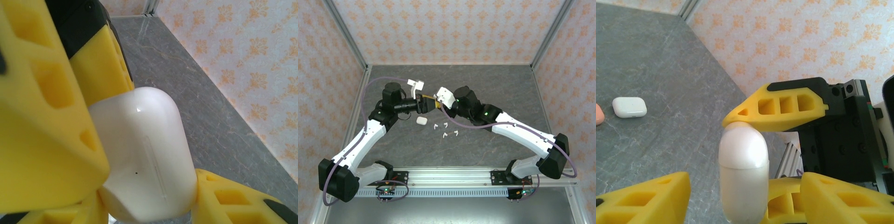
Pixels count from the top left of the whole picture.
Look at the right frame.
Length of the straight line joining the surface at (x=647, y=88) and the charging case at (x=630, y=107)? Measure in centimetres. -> Estimated: 9 centimetres.
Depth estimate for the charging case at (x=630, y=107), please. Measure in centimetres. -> I'd estimate 36 centimetres.
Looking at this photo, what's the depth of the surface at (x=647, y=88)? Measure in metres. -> Approximately 0.44 metres.
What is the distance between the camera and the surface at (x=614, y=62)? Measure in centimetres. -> Depth: 42 centimetres.
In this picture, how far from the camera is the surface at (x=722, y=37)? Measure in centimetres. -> 77 centimetres or so.
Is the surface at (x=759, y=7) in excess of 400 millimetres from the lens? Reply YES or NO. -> YES.
